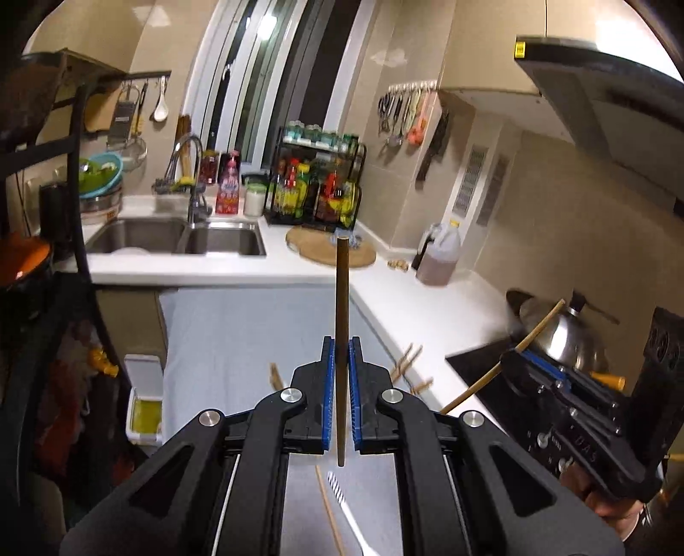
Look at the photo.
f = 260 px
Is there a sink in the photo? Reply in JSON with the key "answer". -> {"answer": "yes"}
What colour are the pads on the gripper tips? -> Blue
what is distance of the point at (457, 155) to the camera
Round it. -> About 0.88 m
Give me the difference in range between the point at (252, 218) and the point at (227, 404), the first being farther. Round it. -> About 0.71 m
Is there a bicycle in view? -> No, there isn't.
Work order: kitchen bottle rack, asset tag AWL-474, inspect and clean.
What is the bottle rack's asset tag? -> The bottle rack's asset tag is AWL-474.
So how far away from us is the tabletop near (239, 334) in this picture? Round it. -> About 0.57 m
